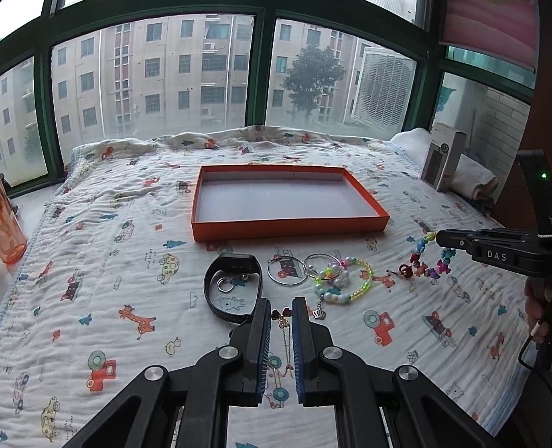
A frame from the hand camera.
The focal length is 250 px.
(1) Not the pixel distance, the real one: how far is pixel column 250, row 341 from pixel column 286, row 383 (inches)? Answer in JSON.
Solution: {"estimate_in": 5.5}
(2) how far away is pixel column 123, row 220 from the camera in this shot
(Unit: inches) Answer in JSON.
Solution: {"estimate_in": 13.8}
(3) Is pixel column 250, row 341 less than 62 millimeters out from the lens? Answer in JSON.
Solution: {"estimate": false}
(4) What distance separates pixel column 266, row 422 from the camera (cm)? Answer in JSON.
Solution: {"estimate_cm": 14.7}
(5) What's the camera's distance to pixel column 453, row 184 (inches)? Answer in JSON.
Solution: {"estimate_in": 22.3}
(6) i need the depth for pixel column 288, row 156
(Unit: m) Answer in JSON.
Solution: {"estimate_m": 0.595}
